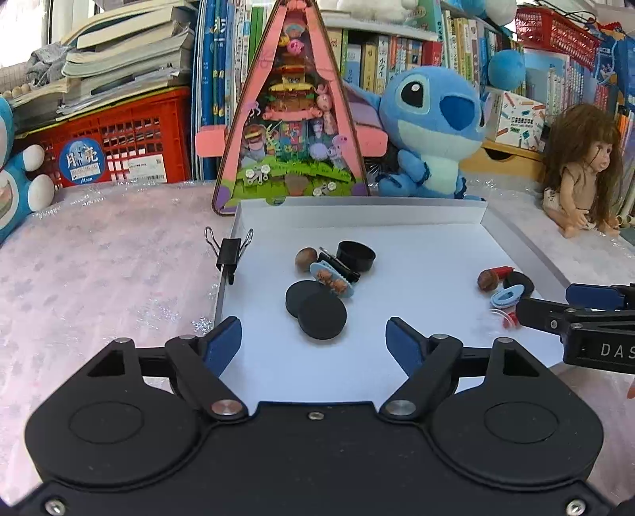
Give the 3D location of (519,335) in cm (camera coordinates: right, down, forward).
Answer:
(17.2, 7.2, 19.9)

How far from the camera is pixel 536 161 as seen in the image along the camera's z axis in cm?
43.0

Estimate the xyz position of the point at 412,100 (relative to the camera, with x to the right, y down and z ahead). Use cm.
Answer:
(10.9, -17.0, 29.3)

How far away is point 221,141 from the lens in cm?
32.6

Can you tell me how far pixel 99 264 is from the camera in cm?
24.0

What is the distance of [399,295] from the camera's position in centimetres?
23.7

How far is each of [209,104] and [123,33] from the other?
17.3 centimetres

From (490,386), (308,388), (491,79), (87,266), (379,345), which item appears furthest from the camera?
(491,79)

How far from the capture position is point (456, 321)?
214mm

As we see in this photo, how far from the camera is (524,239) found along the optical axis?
0.272 m

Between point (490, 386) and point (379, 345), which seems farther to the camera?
point (379, 345)

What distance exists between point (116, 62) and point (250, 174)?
0.259 meters

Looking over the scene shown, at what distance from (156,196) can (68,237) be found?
13.5 cm

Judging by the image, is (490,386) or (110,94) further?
(110,94)

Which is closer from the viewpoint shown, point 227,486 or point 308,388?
point 227,486

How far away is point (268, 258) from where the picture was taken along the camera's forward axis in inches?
10.35

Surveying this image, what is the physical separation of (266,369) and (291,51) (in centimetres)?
28.2

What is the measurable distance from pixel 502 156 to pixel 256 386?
1.707 ft

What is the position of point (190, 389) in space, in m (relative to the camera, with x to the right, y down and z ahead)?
(-0.032, 0.036, 0.065)

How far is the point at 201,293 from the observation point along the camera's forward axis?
0.224 metres

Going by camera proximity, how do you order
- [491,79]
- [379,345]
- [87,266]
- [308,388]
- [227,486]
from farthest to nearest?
[491,79] → [87,266] → [379,345] → [308,388] → [227,486]

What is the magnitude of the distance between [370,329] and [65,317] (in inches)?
10.07

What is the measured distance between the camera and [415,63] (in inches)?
14.73
